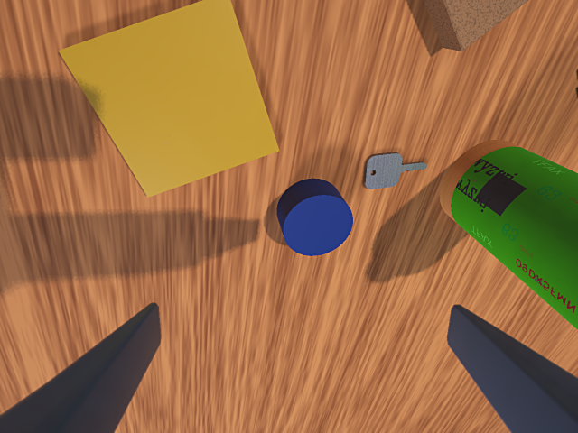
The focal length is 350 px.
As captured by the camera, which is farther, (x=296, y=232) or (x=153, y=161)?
(x=296, y=232)

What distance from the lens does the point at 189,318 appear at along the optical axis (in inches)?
11.20

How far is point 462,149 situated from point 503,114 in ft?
0.113

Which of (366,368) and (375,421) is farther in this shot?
(375,421)

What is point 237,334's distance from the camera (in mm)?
306

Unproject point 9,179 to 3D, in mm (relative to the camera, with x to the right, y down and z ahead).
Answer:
(-162, -22, 200)

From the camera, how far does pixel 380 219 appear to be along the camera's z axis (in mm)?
270

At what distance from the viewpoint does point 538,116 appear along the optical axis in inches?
9.81

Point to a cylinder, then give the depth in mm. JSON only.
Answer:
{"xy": [313, 217], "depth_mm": 226}

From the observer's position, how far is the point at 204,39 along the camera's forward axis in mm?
177

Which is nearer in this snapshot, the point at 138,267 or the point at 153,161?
the point at 153,161

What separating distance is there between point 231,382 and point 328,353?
0.327 ft

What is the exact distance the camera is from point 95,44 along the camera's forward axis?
16.9 cm

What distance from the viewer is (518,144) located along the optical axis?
259 mm

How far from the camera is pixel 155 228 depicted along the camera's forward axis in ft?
0.772

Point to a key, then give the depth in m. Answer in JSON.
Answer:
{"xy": [386, 170], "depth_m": 0.244}

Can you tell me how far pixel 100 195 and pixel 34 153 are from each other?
0.131ft

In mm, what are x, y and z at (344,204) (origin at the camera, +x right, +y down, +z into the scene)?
(36, -8, 225)

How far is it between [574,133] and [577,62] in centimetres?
5.6

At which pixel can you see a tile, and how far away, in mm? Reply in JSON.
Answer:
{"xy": [176, 95], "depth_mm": 188}
